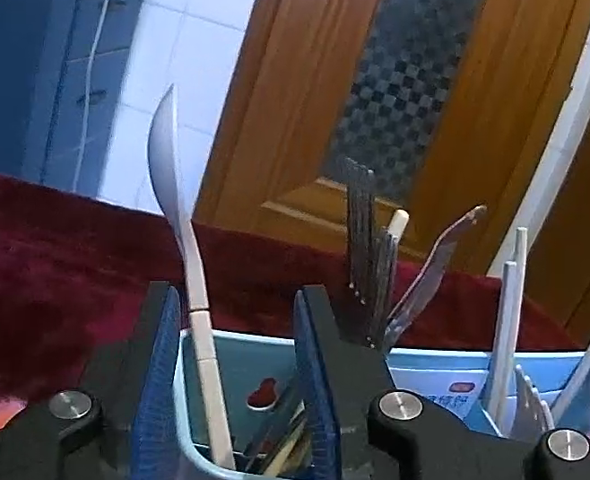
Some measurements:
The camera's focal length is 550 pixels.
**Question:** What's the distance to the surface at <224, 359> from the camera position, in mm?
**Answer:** Around 175 millimeters.

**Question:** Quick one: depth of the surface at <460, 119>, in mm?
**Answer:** Roughly 1386 millimeters from the viewpoint.

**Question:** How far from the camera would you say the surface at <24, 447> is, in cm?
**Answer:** Looks like 6.7 centimeters.

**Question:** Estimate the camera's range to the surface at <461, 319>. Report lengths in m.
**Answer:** Roughly 0.454 meters.

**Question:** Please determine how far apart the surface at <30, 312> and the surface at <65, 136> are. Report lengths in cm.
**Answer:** Best guess: 99.9 centimeters.

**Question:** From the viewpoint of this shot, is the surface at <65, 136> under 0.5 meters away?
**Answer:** no

